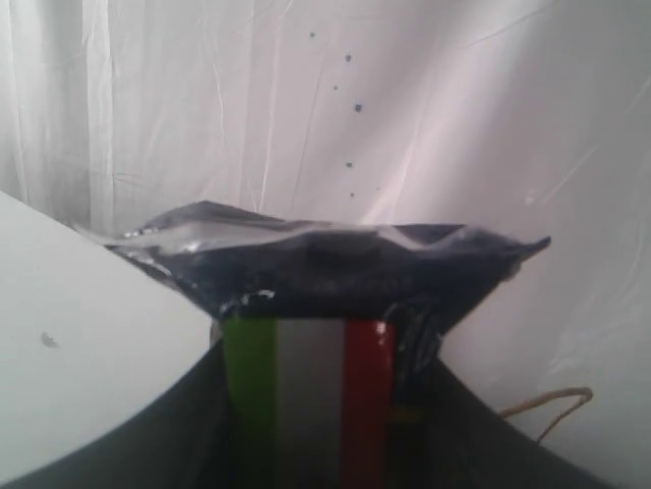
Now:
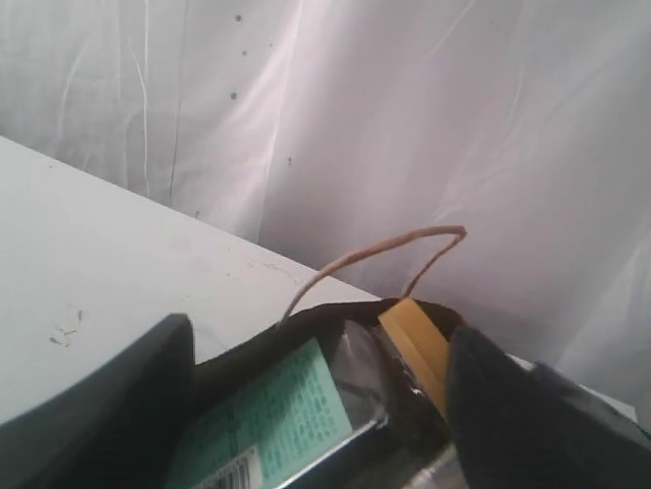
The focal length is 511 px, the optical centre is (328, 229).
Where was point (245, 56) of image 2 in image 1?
[353, 198]
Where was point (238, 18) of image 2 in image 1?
[350, 165]
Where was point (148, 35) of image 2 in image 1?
[266, 177]
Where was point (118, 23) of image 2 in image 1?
[241, 167]
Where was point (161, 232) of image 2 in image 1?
hidden
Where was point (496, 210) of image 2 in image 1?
[620, 368]
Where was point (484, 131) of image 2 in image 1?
[603, 283]
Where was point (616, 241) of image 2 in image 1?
out of view
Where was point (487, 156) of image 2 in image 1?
[607, 309]
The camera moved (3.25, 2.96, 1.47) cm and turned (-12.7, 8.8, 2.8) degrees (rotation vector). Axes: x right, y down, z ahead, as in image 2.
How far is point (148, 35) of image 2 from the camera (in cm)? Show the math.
In image 1: (266, 177)
Lens distortion: small
Corrected for the turn = (266, 177) rotated by (12.7, -8.8, -2.8) degrees = (173, 59)
Disparity in x = 173 - 148 = 25 px
Pixels from centre = 173 - 328 = -155 px
Depth = (focal length * move right - pixels from centre * move ahead) / disparity = (511 * 3.25 - (-155) * 1.47) / 25 = (1660.75 - (-227.85)) / 25 = 1888.6 / 25 = 75.5 cm
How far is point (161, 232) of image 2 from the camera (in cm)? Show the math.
In image 1: hidden, so can't triangulate
Depth: about 69.1 cm
